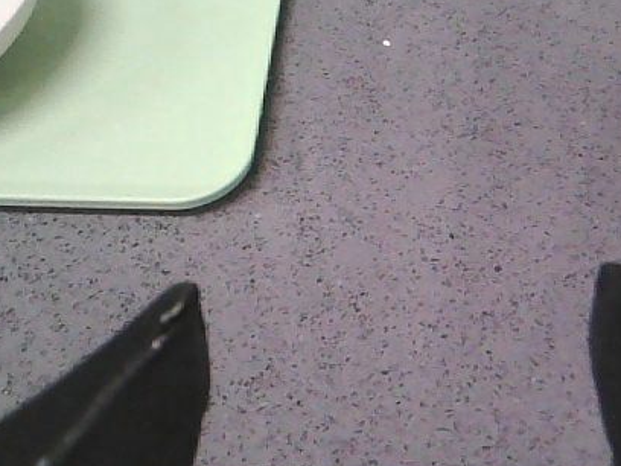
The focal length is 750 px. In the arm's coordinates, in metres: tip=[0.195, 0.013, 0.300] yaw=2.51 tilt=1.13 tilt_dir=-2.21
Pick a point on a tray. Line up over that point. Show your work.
Tray: at (136, 51)
Going straight down, the gripper lands: below the image
Error right in the image ≈ -0.152 m
Error up in the image ≈ 0.279 m
Image right, in the arm's axes = (cos(yaw), sin(yaw)) = (cos(2.51), sin(2.51)) = (-0.807, 0.590)
Image up, in the arm's axes = (-sin(yaw), cos(yaw)) = (-0.590, -0.807)
Move = error right × image right + error up × image up = -0.152 × (-0.807, 0.590) + 0.279 × (-0.590, -0.807) = (-0.042, -0.315) m
Target = tip + move = (0.195, 0.013) + (-0.042, -0.315) = (0.153, -0.302) m
Distance to move = √((-0.042)² + (-0.315)²) = 0.318 m
Lined up already (within 0.02 m)? 0.318 ≥ 0.02, so no
